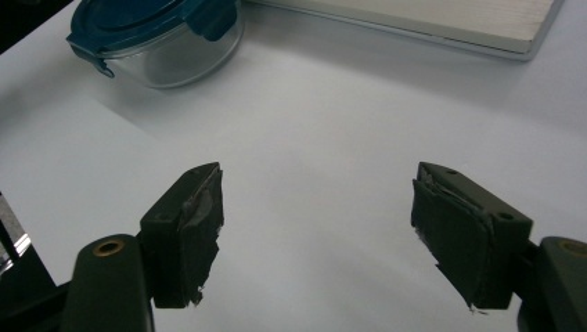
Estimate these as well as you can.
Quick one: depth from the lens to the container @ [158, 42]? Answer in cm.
~21.4 centimeters.
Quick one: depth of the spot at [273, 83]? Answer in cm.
~24.6 centimeters.
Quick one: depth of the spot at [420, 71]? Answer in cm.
~21.2 centimeters.
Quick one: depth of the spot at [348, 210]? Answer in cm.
~17.7 centimeters.
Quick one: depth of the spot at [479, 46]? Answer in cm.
~20.2 centimeters.
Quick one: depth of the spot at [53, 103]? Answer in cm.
~32.1 centimeters.
